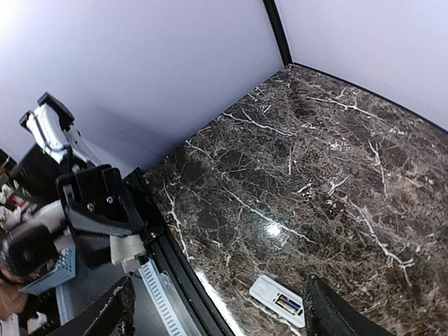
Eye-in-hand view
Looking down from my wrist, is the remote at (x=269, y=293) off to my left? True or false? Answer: False.
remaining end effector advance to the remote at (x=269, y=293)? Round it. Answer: 20 cm.
